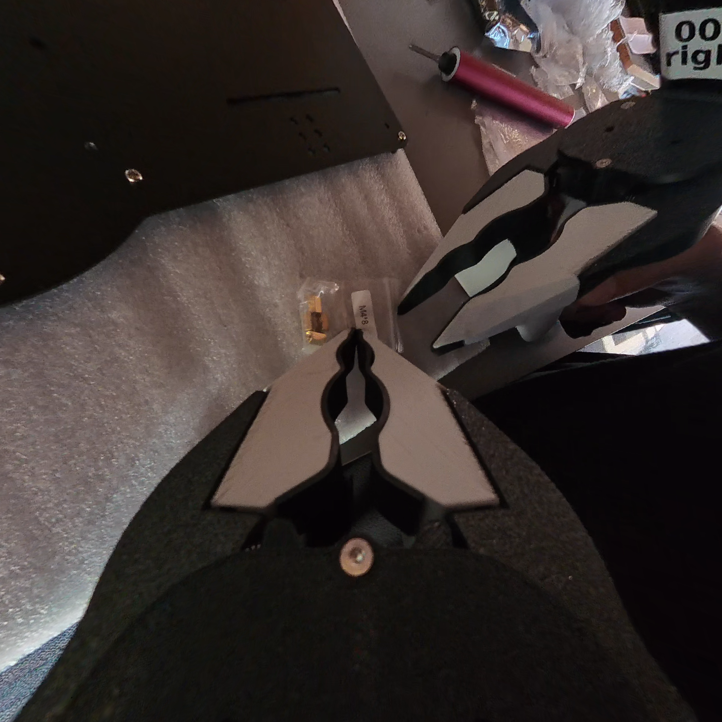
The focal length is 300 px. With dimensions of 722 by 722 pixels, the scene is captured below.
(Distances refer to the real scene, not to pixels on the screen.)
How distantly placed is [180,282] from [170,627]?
115mm

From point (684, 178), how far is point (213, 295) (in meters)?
0.198

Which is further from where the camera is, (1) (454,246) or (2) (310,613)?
(1) (454,246)

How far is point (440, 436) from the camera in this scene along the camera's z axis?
80 millimetres

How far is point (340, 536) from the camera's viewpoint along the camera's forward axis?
0.139 metres

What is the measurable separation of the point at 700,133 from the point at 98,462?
0.867 feet

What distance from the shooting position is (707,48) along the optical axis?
0.401ft

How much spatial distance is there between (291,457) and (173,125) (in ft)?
0.470

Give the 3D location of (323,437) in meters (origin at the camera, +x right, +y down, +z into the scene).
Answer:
(-0.010, 0.020, 0.079)

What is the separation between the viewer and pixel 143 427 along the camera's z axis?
0.109m

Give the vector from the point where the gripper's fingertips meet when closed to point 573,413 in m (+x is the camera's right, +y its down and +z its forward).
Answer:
(0.126, 0.045, 0.027)

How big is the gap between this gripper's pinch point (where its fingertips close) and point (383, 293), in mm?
31

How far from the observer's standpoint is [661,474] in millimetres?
141

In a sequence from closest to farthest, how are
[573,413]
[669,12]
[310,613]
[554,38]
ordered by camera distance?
1. [310,613]
2. [669,12]
3. [573,413]
4. [554,38]

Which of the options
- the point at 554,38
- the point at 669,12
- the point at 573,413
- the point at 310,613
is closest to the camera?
the point at 310,613

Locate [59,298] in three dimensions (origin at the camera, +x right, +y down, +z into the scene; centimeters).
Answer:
(-10.4, -2.2, 10.4)

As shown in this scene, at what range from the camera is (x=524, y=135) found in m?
0.276

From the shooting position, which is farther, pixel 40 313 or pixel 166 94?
pixel 166 94

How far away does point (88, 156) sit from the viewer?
0.108 metres

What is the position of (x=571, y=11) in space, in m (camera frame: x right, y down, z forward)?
(0.239, -0.396, 0.344)

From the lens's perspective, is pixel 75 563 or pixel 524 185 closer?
pixel 75 563

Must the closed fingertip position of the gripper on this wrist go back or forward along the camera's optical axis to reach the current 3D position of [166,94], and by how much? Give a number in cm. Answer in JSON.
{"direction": "back", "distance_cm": 2.8}

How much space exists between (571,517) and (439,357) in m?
0.125

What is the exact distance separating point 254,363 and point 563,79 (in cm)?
44.9

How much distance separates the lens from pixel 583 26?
34.7 centimetres

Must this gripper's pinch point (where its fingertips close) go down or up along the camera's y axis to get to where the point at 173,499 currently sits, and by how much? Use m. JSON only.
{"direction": "down", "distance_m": 0.044}

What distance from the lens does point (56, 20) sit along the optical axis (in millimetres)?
111
